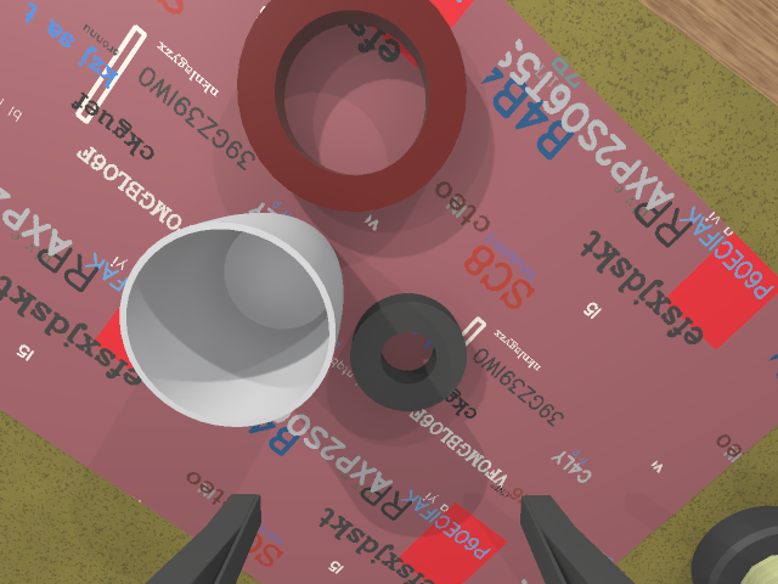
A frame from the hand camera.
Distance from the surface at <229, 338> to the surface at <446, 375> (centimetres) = 12.3
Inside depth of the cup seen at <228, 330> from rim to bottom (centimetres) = 9.6
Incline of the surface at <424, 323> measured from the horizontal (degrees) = 0
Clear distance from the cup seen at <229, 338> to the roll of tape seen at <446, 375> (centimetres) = 1.6
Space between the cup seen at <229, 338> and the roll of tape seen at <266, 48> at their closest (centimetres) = 1.1
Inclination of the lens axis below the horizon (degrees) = 76
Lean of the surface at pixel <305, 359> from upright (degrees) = 3
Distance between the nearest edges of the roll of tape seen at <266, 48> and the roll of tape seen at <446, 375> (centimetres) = 5.3
